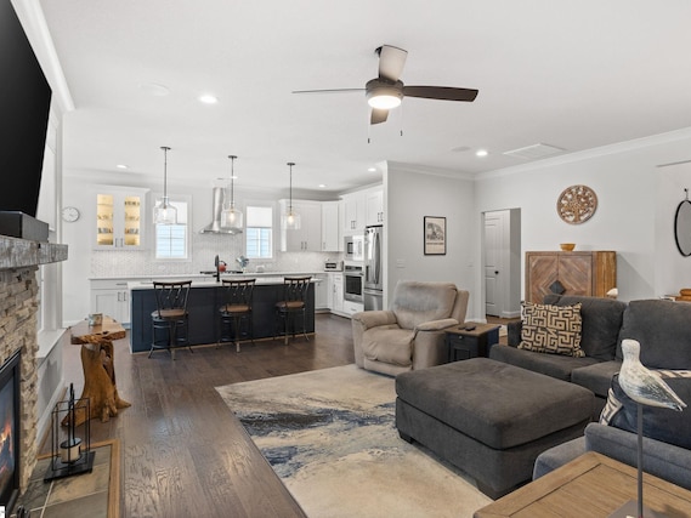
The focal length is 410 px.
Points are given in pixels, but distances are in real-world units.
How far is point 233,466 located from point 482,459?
4.97ft

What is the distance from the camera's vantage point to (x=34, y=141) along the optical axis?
8.00 feet

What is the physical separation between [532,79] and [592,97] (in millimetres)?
811

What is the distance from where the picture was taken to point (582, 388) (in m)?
2.54

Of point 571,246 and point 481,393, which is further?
point 571,246

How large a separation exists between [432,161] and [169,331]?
457cm

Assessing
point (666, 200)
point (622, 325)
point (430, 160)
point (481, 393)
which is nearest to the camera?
point (481, 393)

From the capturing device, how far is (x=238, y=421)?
328 centimetres

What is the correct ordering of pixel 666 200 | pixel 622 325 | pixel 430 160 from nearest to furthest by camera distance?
pixel 622 325, pixel 666 200, pixel 430 160

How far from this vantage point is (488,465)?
2187 millimetres

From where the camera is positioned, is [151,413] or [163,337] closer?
[151,413]

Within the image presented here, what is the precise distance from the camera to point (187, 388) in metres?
4.08

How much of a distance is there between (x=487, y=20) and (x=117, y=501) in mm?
3437

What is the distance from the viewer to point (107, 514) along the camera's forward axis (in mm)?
2076

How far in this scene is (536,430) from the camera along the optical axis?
7.35ft

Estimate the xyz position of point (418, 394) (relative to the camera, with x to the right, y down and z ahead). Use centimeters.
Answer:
(48, 89, 267)

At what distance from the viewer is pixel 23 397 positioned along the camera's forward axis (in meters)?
2.24

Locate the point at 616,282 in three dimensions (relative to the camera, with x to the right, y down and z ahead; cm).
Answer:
(360, 31, 534)

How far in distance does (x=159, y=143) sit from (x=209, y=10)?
334 centimetres

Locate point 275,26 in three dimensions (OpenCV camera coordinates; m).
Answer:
(-0.44, -1.45, 2.57)

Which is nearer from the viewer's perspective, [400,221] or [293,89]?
[293,89]

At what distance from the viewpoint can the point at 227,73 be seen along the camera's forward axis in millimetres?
3244

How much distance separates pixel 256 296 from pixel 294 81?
3633 mm
